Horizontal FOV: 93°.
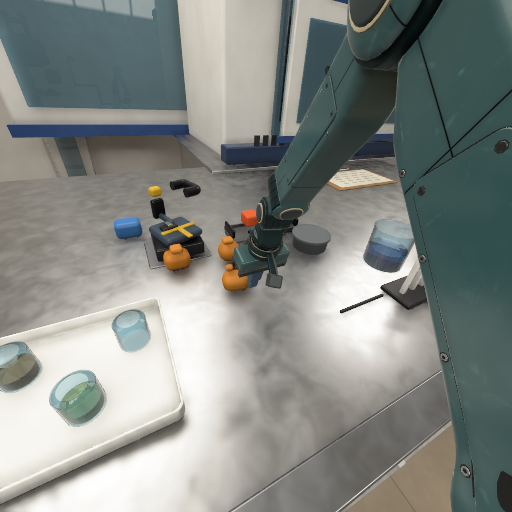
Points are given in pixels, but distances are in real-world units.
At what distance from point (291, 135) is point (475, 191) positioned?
1625 millimetres

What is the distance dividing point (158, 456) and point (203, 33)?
6.260ft

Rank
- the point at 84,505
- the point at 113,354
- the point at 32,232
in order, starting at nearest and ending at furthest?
the point at 84,505, the point at 113,354, the point at 32,232

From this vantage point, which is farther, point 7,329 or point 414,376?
point 7,329

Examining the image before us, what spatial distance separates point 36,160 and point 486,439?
3.369 metres

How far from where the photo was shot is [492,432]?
0.088m

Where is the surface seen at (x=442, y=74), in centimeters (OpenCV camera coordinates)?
(7.6, -7.4, 9.9)

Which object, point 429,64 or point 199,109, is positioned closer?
point 429,64

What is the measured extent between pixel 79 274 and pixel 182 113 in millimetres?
1992

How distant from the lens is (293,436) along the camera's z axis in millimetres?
378

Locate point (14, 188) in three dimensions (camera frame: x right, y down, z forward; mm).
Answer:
(-1073, -300, 1084)

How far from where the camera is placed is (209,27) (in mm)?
1322

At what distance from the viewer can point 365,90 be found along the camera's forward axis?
0.164 m

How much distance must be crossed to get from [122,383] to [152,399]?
6.5 cm

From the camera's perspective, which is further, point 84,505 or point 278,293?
point 278,293

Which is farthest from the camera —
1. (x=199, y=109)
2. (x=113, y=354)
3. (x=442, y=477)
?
(x=199, y=109)

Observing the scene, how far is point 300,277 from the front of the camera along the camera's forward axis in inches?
27.37

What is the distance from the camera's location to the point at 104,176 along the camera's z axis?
1278 millimetres

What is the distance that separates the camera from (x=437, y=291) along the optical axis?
0.107 m

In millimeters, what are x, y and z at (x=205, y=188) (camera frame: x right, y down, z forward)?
(-253, -338, 1223)

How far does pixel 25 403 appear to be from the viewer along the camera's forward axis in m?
0.389

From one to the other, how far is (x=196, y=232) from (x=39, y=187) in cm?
92.7

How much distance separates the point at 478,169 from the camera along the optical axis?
8.8cm
